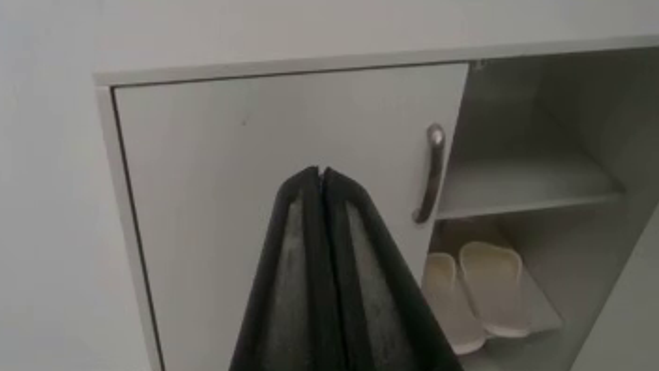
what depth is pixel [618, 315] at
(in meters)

Roughly 0.740 meters

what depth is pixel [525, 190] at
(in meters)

Roughly 0.697 meters

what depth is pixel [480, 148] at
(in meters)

Roughly 0.753 meters

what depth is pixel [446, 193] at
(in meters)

Roughly 0.677 meters

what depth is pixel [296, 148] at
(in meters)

Roughly 0.496 meters

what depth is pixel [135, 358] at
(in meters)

Roughly 0.994 meters

